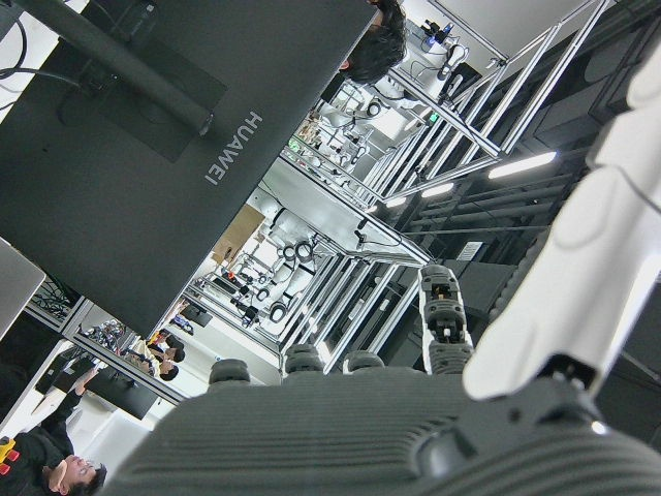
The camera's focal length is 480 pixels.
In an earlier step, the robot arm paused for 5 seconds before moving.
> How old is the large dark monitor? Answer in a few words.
Can't tell from the photo
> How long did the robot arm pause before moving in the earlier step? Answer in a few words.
5 seconds
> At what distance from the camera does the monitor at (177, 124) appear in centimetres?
60.8 cm
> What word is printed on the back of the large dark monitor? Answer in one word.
HUAWEI
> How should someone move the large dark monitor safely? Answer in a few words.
Unplug cables, lift with both hands
